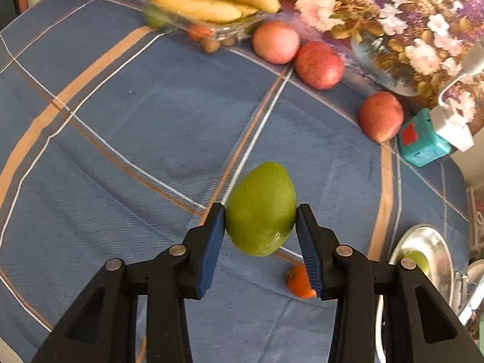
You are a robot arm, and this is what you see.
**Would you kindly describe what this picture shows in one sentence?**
A black gripper is holding a green fruit above a table covered with a striped cloth, with red fruits, bananas, flowers and a metal bowl around it.

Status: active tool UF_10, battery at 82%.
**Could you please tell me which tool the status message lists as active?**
The active tool is UF_10.

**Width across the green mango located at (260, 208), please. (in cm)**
Around 3.7cm across.

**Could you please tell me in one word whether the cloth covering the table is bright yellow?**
No, blue.

